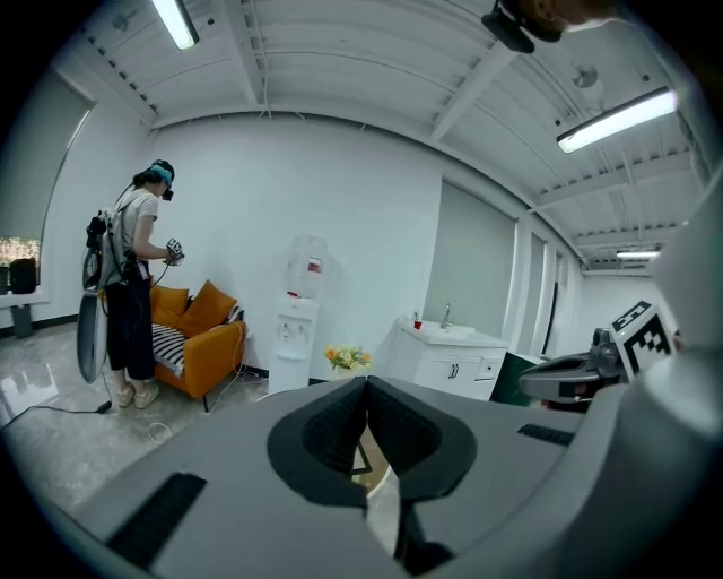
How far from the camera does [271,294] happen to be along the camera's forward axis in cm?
134.7

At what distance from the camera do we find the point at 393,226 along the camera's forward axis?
59.00 inches

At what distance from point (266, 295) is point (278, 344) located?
0.472 m

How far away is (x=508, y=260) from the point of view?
77.44 inches

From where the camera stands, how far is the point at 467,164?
5.304ft

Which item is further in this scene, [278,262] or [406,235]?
[406,235]

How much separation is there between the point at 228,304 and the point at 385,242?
145.8 cm

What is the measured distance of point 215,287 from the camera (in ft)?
3.976

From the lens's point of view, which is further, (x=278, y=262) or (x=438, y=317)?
(x=438, y=317)

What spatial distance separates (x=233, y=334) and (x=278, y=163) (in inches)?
61.14

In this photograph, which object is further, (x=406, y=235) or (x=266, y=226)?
(x=406, y=235)

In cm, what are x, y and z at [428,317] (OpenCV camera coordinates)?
(67.1, 27.5, 169.0)

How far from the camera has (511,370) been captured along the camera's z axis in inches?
53.34

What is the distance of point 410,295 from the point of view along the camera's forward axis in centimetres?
155.9

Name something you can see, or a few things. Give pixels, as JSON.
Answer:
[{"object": "water dispenser", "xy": [299, 311]}, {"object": "person", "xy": [136, 293]}, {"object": "orange sofa", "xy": [198, 339]}]

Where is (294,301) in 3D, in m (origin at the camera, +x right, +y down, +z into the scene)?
(-0.478, 0.074, 1.126)

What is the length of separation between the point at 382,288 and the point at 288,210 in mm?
1075

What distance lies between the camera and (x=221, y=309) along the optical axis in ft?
3.806
